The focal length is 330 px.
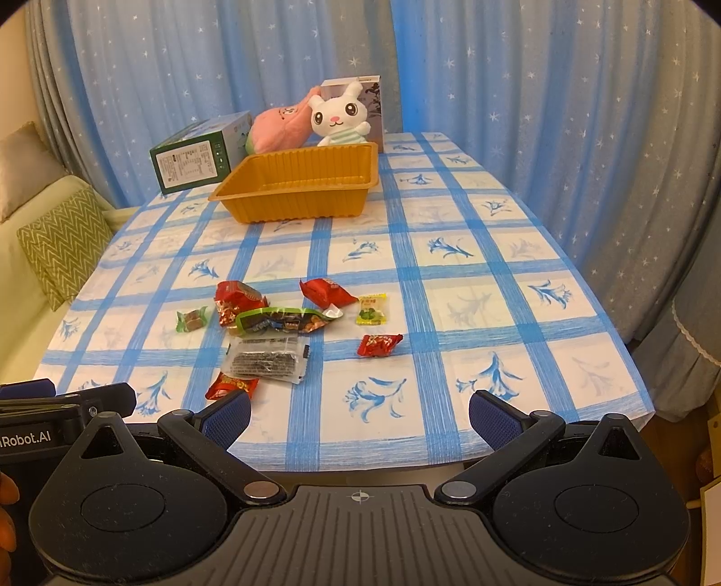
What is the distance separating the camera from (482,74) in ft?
2.32

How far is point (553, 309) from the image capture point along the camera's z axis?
1.150 feet

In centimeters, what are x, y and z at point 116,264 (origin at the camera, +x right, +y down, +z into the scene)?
(-45.8, -8.8, 51.0)

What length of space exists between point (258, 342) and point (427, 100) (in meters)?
0.87

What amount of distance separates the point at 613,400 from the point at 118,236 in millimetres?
880

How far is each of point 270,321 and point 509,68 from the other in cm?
89.8

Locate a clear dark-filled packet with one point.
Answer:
(267, 358)

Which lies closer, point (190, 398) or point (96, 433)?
point (96, 433)

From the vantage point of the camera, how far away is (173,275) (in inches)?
18.33

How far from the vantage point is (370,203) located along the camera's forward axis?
557mm

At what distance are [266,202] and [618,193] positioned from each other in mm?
1110

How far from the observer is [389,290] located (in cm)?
39.9

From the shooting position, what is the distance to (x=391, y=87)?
31.26 inches

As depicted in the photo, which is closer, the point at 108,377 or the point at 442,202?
the point at 108,377

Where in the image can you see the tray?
(297, 189)

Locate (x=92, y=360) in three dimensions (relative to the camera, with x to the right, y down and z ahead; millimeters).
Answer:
(-363, 66, 350)

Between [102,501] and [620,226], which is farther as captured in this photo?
[620,226]

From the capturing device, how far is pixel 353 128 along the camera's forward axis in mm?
634

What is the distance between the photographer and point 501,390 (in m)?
0.29
